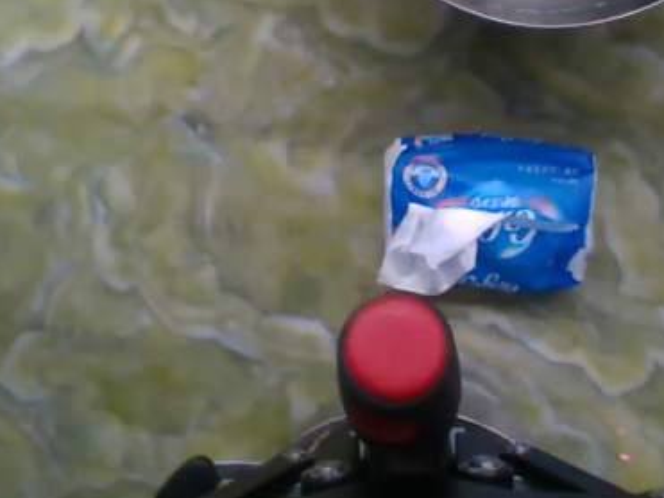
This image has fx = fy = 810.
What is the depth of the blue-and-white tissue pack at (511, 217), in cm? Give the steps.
Real size: about 14.2 cm
Opposite edges: (384, 211), (592, 221)
Size in pixels = sqrt((592 - 384)^2 + (221 - 211)^2) = 208 px
Depth = focal length * real size / size in pixels = 810 * 14.2 / 208 = 55.3 cm
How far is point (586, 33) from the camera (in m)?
0.579
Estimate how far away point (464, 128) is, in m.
0.590
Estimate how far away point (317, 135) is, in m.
0.598
